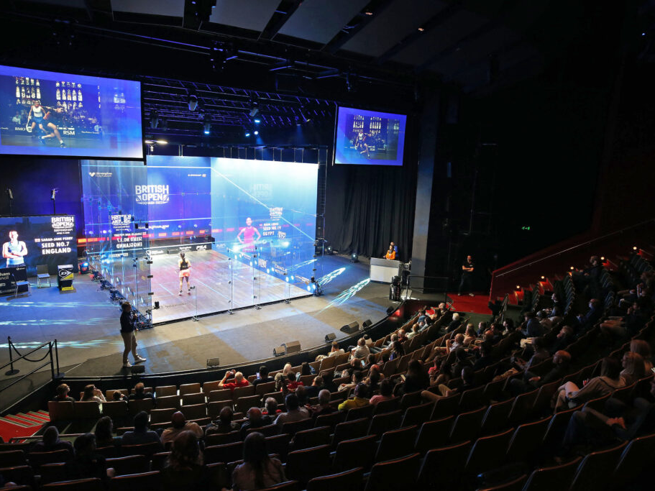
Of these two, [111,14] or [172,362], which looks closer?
[111,14]

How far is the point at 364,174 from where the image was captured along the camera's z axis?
17375 mm

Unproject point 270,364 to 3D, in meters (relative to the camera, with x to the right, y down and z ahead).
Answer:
(-1.11, 2.34, 8.14)

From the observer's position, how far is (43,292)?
12.5m

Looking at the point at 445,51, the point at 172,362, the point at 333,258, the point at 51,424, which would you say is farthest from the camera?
the point at 333,258

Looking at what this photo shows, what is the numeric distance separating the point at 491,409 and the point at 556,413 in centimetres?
55

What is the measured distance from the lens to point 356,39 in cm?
837

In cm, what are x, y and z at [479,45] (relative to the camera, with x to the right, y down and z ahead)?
(339, -447, 936)

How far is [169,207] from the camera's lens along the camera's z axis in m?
17.9

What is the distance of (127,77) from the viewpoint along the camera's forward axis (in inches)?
297

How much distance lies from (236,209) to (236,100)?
364 centimetres

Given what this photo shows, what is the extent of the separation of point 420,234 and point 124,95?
30.1 ft

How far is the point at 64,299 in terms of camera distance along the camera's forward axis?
1174cm

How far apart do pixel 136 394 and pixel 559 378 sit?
5433 millimetres

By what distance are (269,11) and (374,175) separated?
10.5 meters

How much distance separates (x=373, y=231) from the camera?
17.0m

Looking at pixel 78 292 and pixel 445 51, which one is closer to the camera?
pixel 445 51

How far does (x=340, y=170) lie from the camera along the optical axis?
1825 centimetres

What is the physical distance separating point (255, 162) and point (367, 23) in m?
7.29

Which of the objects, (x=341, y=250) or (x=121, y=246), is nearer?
(x=121, y=246)

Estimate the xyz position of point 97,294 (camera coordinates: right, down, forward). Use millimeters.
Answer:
(-6860, 1460, 12284)

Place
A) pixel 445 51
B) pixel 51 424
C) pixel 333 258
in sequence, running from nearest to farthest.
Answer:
1. pixel 51 424
2. pixel 445 51
3. pixel 333 258

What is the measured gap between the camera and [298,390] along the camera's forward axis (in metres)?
4.62
